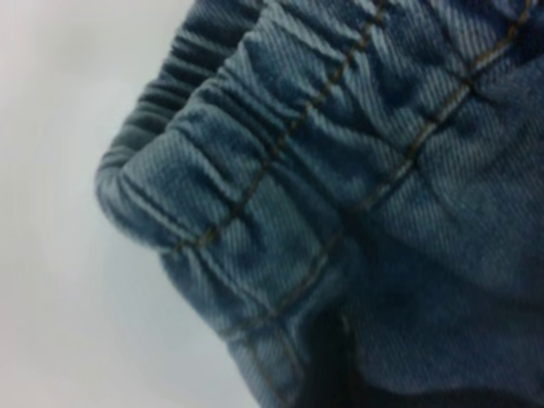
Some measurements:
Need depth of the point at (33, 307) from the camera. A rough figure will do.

187 mm

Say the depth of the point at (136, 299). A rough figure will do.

176 mm

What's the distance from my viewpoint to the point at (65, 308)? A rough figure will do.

183 mm

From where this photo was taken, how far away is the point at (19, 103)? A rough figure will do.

181 mm

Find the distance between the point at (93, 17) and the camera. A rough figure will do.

170 mm

